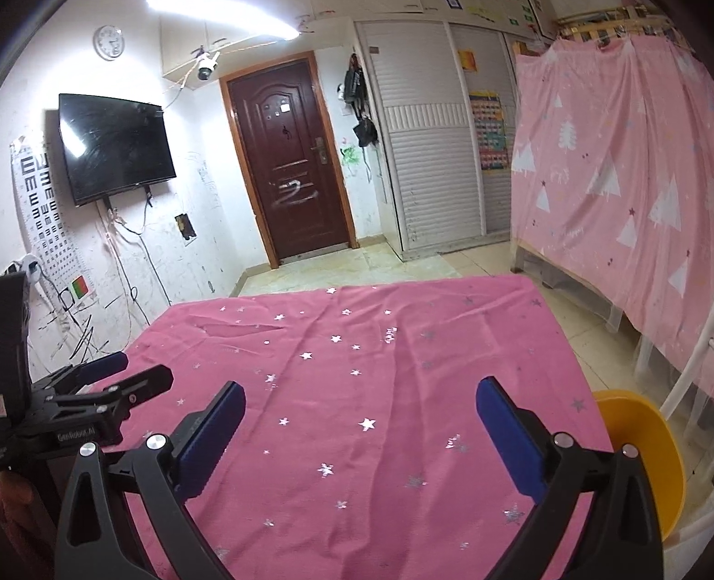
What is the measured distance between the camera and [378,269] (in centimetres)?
226.0

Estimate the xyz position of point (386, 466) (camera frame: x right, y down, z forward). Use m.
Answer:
(0.018, 0.105, 0.143)

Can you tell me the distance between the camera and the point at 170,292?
1372mm

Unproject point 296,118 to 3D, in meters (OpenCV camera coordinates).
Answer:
(-0.556, -1.599, 2.209)

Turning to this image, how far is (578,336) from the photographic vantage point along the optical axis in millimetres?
1085

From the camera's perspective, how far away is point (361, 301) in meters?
0.321

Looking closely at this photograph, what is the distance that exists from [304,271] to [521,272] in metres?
1.826

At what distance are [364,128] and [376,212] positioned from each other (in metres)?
0.986

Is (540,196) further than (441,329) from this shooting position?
Yes

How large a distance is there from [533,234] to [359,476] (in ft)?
5.793

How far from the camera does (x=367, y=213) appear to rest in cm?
268.2

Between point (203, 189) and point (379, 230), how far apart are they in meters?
1.725

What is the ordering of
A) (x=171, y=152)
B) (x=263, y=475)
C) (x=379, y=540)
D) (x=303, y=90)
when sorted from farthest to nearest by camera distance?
(x=303, y=90) → (x=171, y=152) → (x=263, y=475) → (x=379, y=540)

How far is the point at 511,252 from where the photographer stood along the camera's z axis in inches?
69.20

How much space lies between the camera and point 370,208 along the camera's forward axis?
265.9 centimetres

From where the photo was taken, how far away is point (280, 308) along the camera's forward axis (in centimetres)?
34.9

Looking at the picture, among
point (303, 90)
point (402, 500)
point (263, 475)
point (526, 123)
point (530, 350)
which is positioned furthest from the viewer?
point (303, 90)

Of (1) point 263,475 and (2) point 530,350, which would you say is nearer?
(1) point 263,475

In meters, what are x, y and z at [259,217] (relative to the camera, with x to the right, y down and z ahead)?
(-0.932, -0.707, 2.520)

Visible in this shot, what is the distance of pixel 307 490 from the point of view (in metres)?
0.135

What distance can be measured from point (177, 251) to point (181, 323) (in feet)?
4.832

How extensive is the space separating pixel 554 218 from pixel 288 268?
2277 mm

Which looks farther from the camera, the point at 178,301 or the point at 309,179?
the point at 309,179
